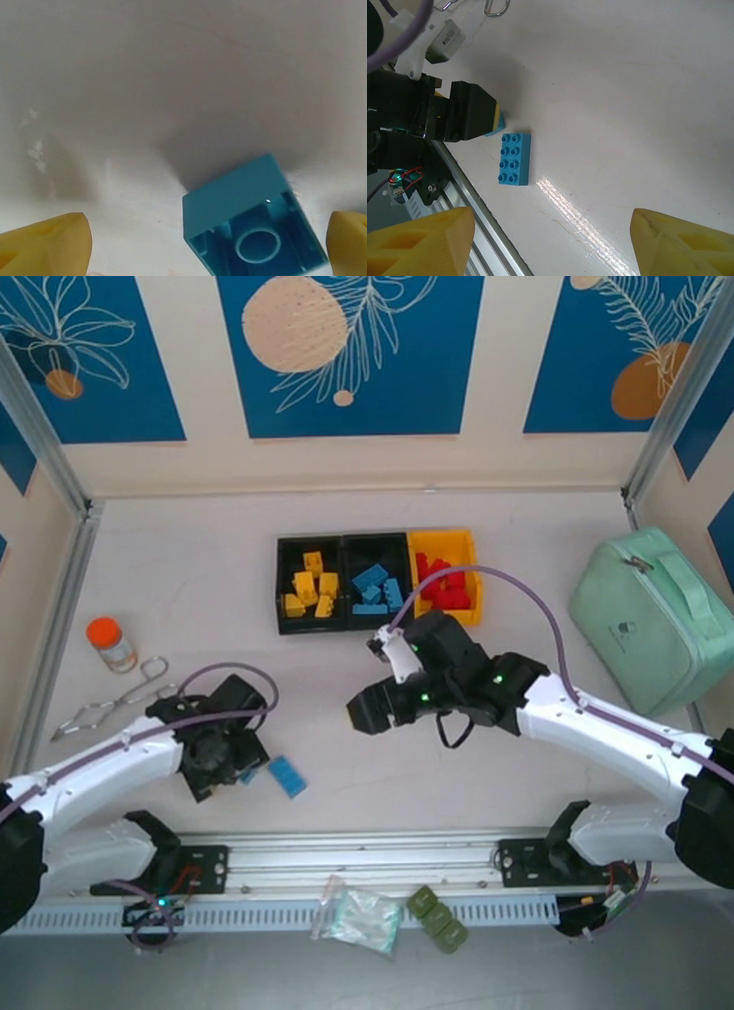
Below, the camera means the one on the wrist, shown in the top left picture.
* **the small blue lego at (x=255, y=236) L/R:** Right.
